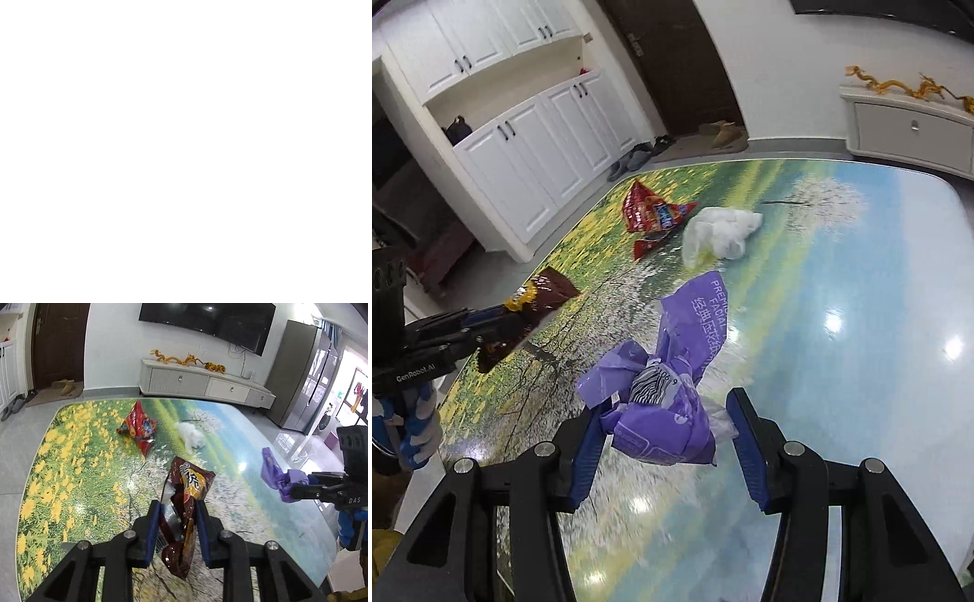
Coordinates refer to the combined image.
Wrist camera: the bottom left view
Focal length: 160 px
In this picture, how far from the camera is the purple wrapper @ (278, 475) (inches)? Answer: 7 in
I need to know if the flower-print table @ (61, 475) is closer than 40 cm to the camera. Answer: Yes
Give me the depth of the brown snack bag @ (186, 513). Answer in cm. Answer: 10 cm
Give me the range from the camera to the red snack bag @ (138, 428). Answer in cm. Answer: 25 cm
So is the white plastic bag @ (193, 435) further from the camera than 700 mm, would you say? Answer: No
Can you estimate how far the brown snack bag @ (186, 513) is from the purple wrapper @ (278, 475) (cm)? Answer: 16 cm
